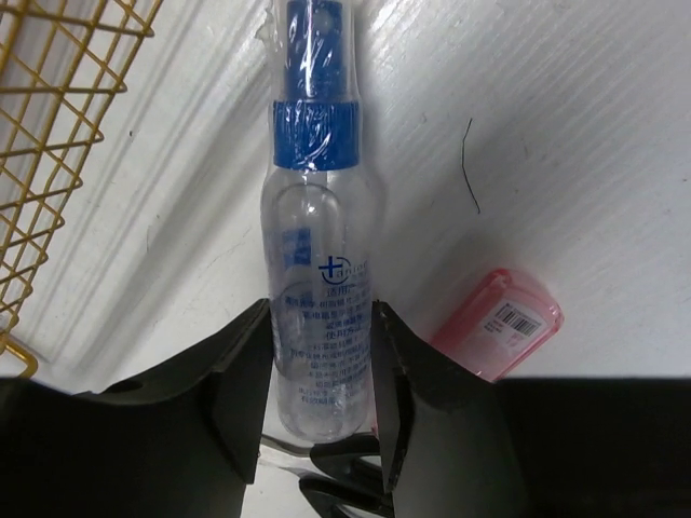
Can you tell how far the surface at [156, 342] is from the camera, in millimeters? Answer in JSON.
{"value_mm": 173}
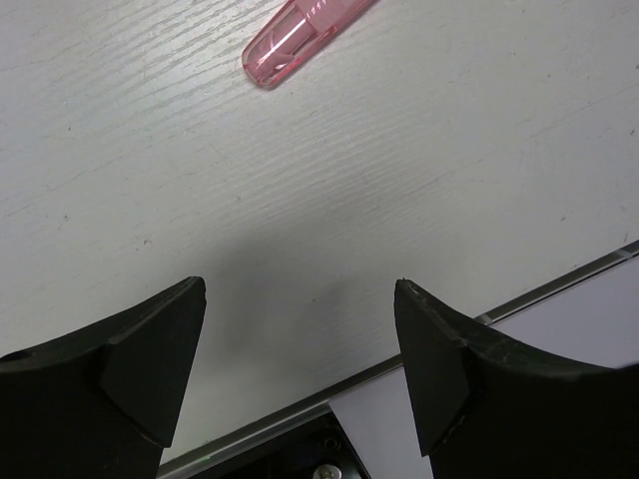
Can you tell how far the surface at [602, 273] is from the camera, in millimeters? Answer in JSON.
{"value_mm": 245}
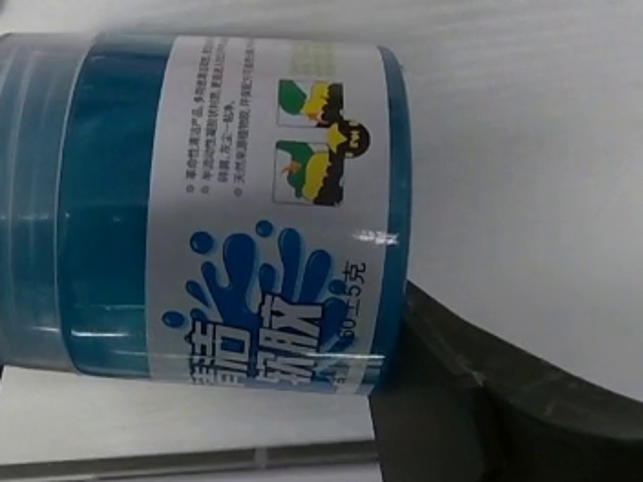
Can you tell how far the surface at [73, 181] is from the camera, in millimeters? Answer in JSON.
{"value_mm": 103}
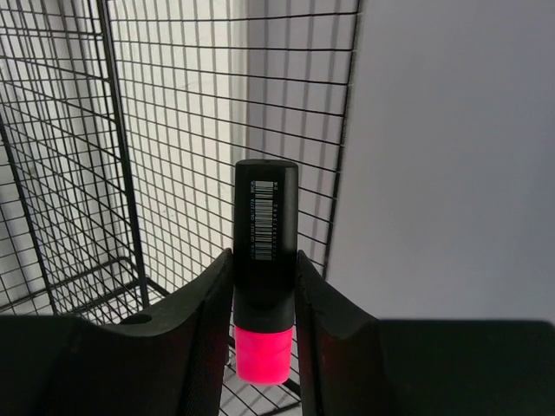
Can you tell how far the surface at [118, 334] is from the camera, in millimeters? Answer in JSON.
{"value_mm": 42}
